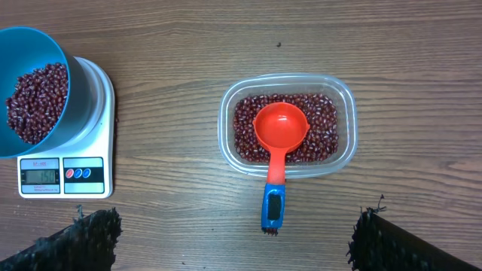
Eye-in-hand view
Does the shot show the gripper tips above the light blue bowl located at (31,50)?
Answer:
no
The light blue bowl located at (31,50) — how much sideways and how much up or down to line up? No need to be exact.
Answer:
left: 30 centimetres; up: 4 centimetres
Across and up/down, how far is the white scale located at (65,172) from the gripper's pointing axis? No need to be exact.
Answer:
left: 27 centimetres; down: 14 centimetres
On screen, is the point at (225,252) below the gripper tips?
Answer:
yes
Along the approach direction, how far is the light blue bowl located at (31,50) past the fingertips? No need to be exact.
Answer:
about 29 centimetres
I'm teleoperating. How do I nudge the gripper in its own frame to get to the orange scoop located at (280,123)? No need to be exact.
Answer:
right: 5 centimetres; down: 5 centimetres; forward: 22 centimetres
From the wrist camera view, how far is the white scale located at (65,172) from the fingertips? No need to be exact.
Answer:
about 38 centimetres
